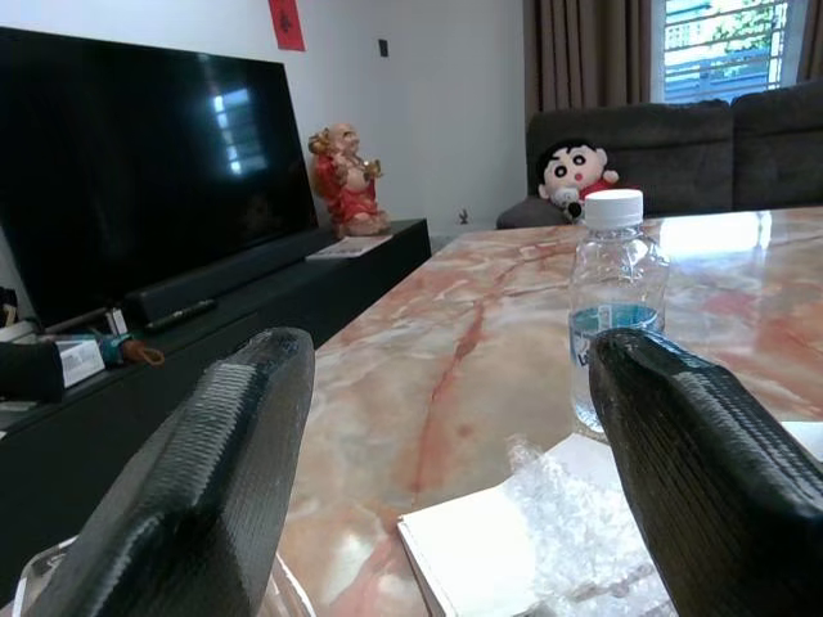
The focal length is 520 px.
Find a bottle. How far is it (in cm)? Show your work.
Pixel: (617, 302)
Edges: (570, 310), (664, 313)
Span in pixels = √((664 − 570)² + (313 − 310)²) = 94 px
Actual span ≈ 4.8 cm
Depth = focal length × actual span ÷ span in pixels = 520 × 4.8 ÷ 94 = 26.6 cm
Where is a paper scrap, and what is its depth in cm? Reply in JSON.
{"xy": [476, 553], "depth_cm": 21.1}
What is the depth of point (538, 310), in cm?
50.9
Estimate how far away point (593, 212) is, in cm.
26.9
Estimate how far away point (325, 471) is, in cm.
30.6
